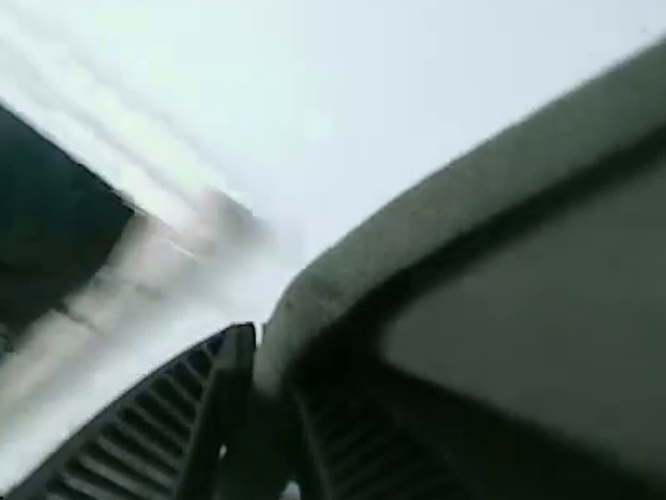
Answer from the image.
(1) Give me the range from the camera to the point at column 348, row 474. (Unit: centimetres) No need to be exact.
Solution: Somewhere near 10 cm.
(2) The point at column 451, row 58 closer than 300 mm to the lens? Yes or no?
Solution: No
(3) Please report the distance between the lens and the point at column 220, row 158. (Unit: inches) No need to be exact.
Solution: Looks like 22 in.
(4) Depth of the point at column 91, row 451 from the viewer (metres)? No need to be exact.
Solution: Depth: 0.10 m.
